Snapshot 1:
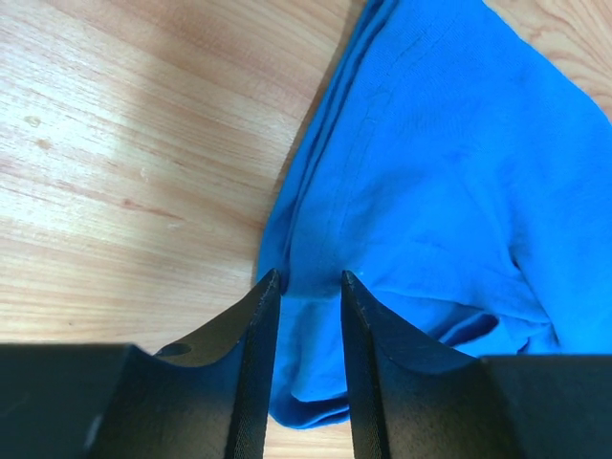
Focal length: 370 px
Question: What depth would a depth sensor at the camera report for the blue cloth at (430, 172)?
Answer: 157 mm.

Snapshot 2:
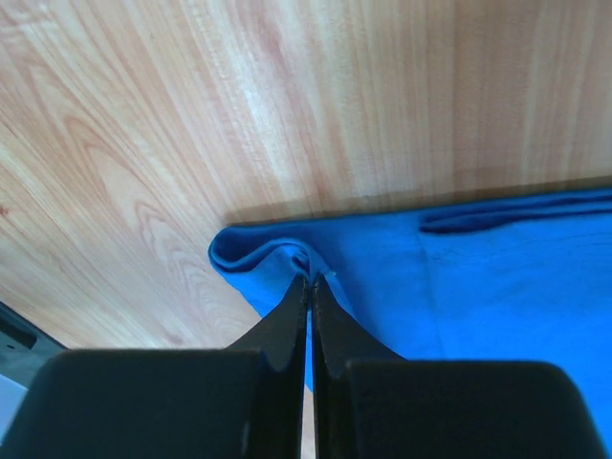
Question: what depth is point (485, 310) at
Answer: 174 mm.

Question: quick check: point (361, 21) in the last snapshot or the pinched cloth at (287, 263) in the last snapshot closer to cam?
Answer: Point (361, 21) in the last snapshot.

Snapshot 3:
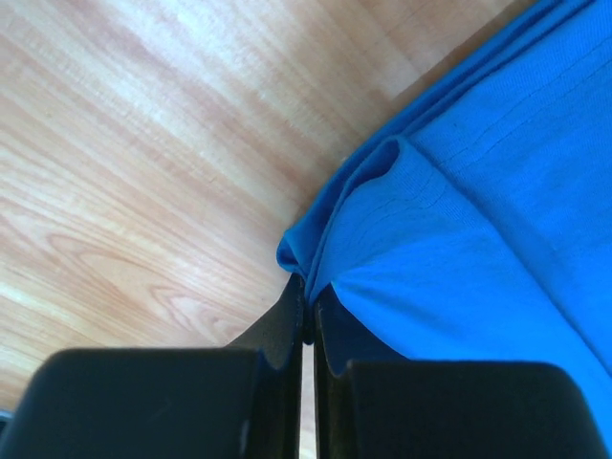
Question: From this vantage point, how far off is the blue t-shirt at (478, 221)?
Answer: 125 mm.

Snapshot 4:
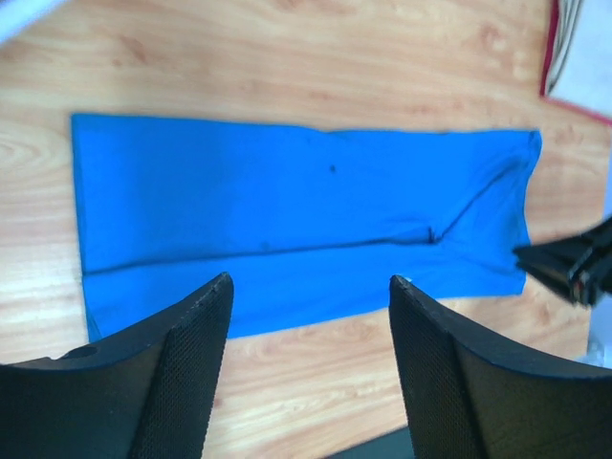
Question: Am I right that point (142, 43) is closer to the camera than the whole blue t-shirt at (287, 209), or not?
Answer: Yes.

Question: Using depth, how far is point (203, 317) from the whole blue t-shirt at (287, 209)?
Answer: 297 mm.

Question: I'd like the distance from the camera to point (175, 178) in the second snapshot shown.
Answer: 151 mm.

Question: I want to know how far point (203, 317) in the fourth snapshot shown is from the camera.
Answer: 108 mm.

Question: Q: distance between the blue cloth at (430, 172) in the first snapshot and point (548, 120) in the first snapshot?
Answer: 60 mm.

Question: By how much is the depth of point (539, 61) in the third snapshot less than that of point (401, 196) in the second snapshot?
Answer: 45 mm.

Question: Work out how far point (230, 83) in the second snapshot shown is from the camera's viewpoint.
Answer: 118 mm.

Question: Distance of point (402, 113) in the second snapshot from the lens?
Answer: 116 mm.

